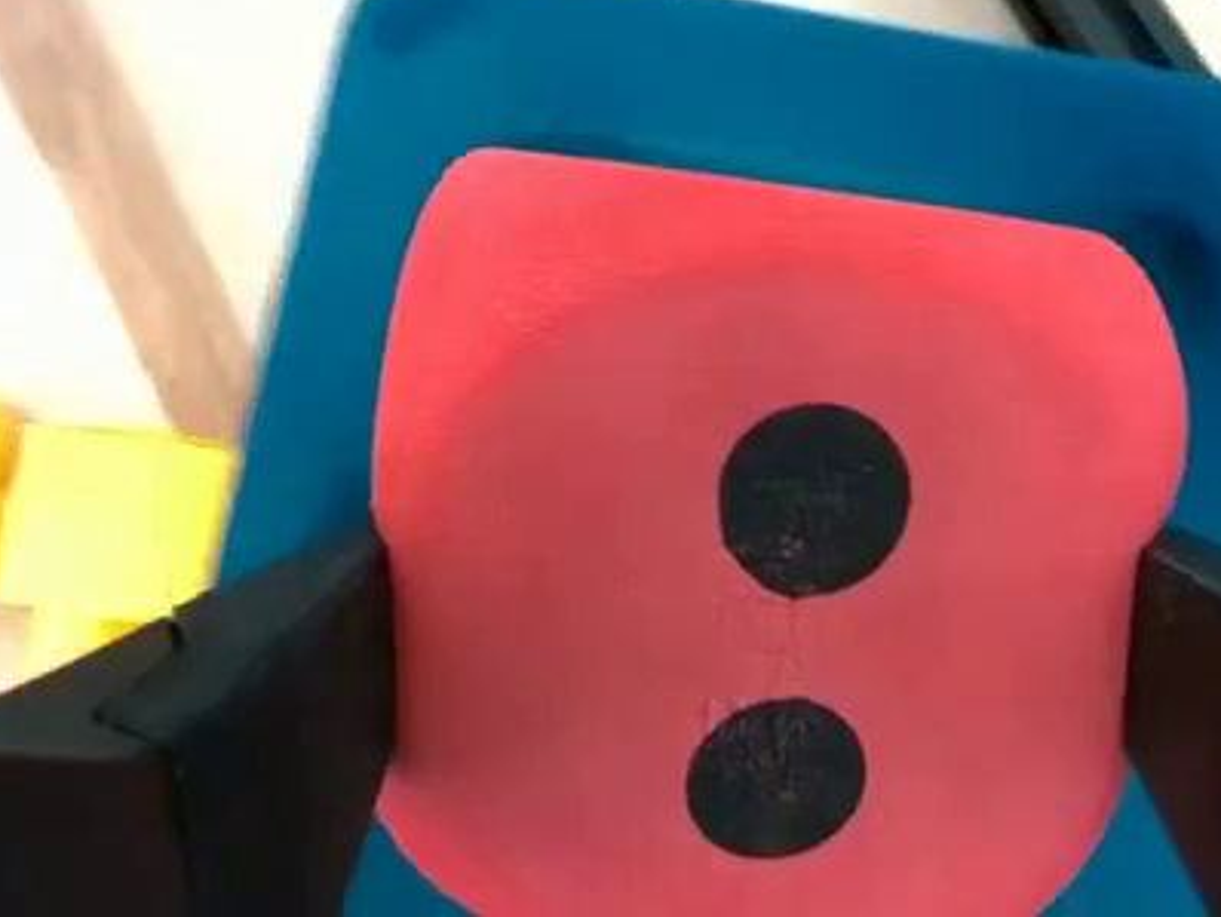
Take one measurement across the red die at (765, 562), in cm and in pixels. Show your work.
True size ≈ 7.0 cm
Opposite edges: (375, 518), (1128, 604)
Size in pixels = sqrt((1128 - 375)^2 + (604 - 518)^2) = 758 px
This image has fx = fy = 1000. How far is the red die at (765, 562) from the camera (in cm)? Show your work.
Distance = focal length * true size / size in pixels = 1000 * 7.0 / 758 = 9.2 cm
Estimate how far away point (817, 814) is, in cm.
9.2
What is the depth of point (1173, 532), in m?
0.095
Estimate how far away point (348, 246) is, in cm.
18.8
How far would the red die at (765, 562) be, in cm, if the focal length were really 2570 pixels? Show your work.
Distance = focal length * true size / size in pixels = 2570 * 7.0 / 758 = 23.7 cm
